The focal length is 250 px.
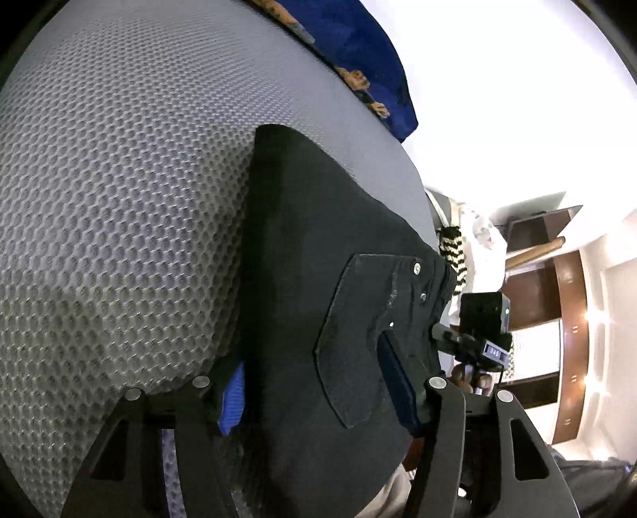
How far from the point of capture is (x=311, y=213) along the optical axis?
0.120 m

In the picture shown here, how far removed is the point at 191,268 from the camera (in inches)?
3.83

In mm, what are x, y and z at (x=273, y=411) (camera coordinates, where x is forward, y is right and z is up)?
(90, -17, -58)

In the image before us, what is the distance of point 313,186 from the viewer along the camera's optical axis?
122 millimetres

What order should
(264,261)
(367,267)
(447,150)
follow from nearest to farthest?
(264,261) < (367,267) < (447,150)

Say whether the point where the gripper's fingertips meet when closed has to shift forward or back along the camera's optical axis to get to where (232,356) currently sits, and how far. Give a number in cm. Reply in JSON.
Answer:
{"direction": "back", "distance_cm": 3.9}

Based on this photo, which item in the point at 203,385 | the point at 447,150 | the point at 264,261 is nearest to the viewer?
the point at 203,385

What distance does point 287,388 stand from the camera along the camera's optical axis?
98 millimetres

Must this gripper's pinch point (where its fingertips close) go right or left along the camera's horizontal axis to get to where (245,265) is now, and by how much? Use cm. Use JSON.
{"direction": "left", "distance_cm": 3.1}

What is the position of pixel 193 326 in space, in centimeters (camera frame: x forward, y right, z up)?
(9.2, -5.1, -2.3)

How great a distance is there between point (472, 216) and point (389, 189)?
3.363 feet

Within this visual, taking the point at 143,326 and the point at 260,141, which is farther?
the point at 260,141

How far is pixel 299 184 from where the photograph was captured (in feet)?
0.379

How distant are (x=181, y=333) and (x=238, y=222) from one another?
64mm

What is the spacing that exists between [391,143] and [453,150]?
38.1 centimetres

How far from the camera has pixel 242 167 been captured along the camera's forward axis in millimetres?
133

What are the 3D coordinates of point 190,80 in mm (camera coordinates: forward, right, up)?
(105, -78, 120)

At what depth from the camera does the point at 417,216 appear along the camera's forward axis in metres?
0.474

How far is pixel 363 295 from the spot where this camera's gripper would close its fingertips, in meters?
0.038

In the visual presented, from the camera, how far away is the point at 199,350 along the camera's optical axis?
0.092 meters

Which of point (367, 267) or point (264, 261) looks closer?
point (264, 261)

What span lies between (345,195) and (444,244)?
33.88 inches

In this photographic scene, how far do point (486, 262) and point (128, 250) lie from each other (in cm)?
145.1

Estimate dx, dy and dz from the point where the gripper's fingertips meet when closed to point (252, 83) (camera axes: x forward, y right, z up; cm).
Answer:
(2.1, -5.0, 18.5)

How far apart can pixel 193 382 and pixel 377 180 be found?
1.066ft

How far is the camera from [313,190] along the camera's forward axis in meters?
0.122

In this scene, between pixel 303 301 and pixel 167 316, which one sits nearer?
pixel 167 316
